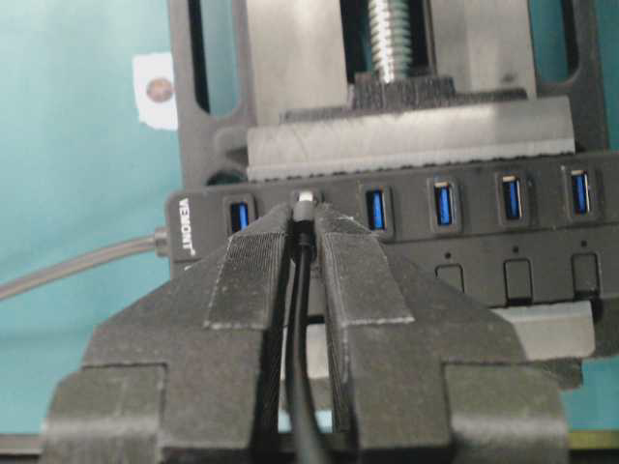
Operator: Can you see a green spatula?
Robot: No
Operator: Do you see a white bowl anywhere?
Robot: No
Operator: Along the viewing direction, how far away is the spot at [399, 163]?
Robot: 193 mm
